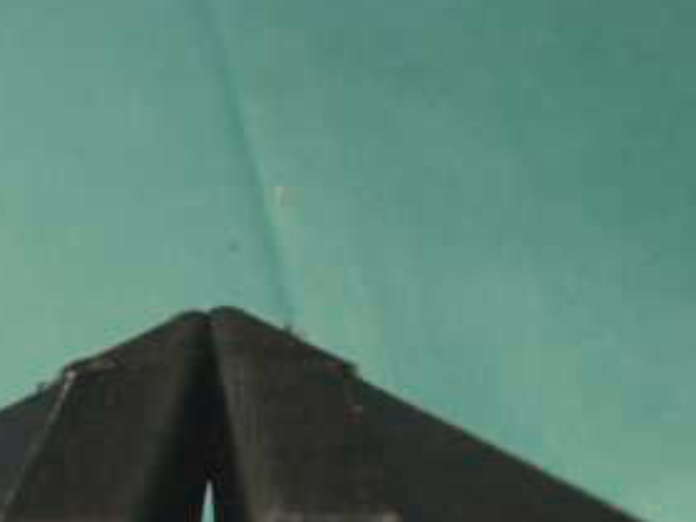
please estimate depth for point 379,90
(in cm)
Approximately 33 centimeters
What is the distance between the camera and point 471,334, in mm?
Approximately 342 millimeters
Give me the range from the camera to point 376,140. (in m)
Approximately 0.33 meters
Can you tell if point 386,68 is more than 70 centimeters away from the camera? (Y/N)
N
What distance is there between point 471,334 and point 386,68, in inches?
Approximately 2 inches
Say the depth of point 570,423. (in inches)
Approximately 14 inches
